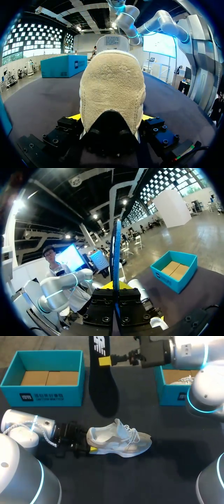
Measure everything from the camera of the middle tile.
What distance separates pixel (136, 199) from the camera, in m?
5.88 m

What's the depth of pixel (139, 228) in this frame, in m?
7.27 m

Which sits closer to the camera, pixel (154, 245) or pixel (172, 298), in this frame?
pixel (172, 298)

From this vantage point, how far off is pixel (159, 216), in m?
5.56 m

